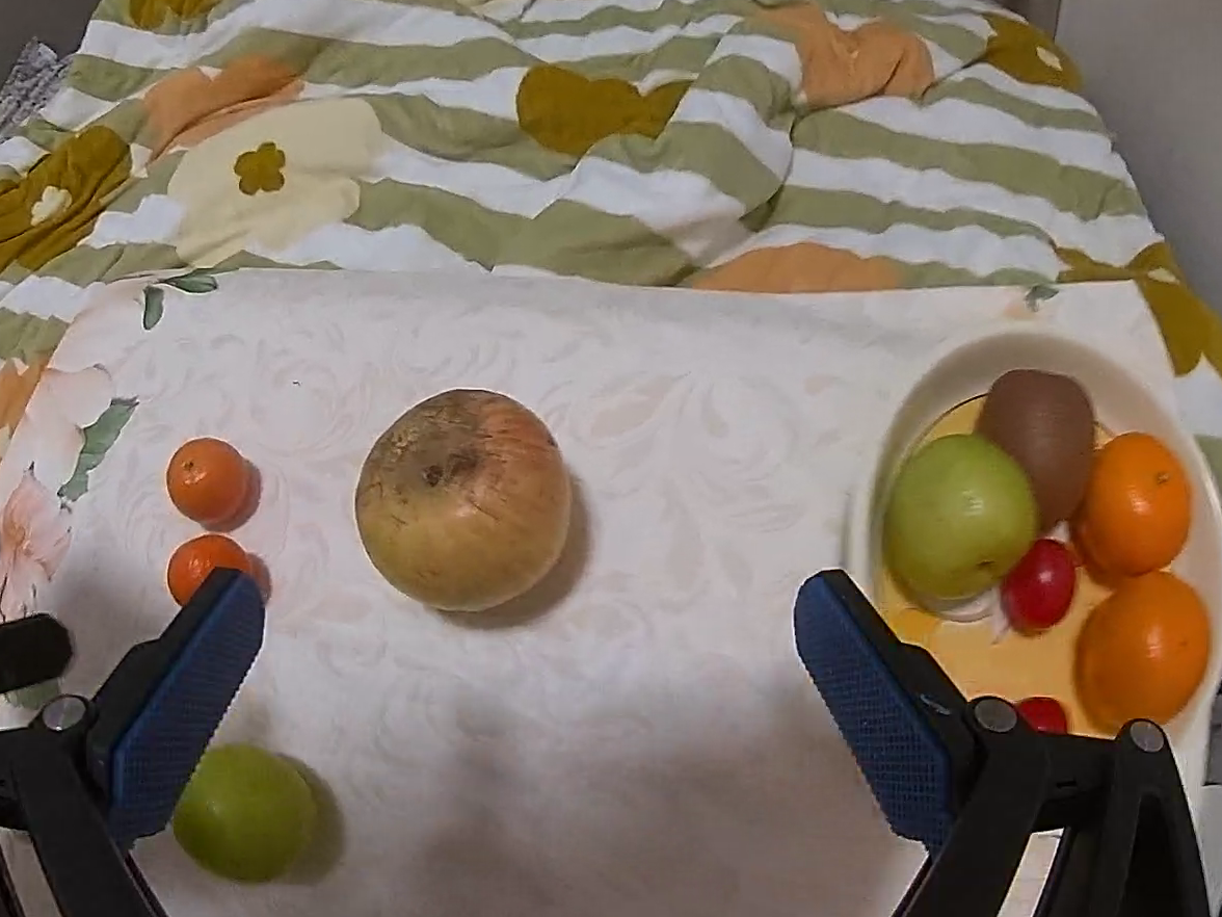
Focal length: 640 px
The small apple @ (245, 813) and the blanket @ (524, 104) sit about 63 cm from each other.
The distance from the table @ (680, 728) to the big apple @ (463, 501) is 11 cm.
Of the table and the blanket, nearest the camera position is the table.
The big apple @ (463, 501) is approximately 7 cm in width.
